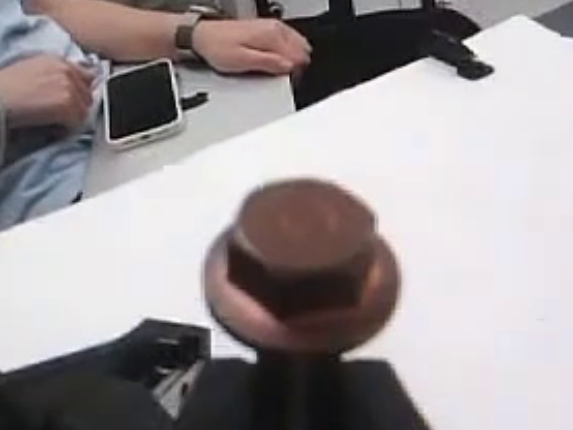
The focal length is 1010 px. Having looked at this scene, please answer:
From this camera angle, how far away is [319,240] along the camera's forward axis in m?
0.099

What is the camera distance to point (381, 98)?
725 millimetres

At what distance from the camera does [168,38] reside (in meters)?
1.170

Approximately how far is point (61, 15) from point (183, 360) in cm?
106.2

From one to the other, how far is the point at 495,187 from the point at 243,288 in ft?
1.713

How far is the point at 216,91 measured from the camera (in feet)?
3.585

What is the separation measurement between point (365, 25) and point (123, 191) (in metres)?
0.552

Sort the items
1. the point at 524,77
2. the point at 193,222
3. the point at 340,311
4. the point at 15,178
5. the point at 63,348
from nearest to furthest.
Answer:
the point at 340,311, the point at 63,348, the point at 193,222, the point at 524,77, the point at 15,178

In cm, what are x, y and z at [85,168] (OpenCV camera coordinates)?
(-20.3, -4.7, 102.9)

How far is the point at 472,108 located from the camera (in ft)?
2.264

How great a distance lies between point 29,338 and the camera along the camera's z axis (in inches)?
22.51

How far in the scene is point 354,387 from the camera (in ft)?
0.353

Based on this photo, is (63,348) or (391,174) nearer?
(63,348)

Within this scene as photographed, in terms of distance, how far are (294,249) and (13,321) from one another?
1.695 ft

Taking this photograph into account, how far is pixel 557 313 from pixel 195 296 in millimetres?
198

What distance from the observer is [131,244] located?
63.1cm

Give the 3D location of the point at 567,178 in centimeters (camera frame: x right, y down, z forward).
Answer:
(16.7, -2.2, 60.0)

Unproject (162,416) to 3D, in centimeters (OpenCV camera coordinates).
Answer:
(-2.4, 3.9, 20.2)

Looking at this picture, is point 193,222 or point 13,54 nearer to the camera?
point 193,222

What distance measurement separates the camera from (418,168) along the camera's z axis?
2.095ft

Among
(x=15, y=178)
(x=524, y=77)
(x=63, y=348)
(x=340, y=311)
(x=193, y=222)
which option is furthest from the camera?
(x=15, y=178)

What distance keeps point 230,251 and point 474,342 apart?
0.416 meters
